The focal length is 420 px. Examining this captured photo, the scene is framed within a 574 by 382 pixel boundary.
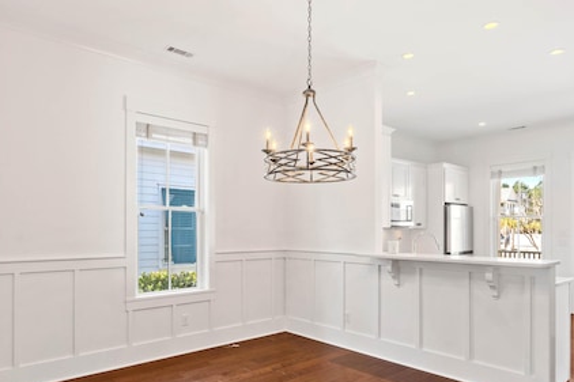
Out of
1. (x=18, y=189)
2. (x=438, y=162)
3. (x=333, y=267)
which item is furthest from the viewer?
(x=438, y=162)

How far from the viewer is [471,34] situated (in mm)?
3841

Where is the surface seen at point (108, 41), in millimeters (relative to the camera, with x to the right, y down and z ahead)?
(-1618, -1339, 3856)

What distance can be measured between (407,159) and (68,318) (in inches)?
238

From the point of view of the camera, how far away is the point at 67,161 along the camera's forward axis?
370cm

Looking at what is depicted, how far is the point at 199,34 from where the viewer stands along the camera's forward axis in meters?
3.78

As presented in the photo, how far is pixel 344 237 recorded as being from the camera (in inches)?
186

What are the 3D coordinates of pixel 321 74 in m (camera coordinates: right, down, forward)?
(0.37, -1.27, 4.77)

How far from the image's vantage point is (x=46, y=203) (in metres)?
3.55

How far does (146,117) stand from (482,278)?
137 inches

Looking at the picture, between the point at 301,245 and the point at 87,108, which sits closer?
the point at 87,108

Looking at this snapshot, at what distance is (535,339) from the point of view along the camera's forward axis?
3.25 m

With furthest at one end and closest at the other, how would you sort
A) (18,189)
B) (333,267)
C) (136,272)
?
(333,267) → (136,272) → (18,189)

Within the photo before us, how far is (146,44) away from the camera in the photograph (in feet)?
12.9

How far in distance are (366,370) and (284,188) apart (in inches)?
96.4

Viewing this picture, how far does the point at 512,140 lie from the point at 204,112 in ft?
17.7

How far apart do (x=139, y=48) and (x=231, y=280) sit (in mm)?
2617

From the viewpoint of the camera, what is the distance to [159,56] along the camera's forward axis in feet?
13.8

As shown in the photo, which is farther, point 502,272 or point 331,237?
point 331,237

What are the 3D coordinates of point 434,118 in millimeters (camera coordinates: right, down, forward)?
(2262, -1089, 6674)

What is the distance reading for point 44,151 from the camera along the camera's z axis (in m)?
3.57

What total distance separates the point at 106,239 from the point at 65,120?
113 cm

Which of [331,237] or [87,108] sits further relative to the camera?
[331,237]
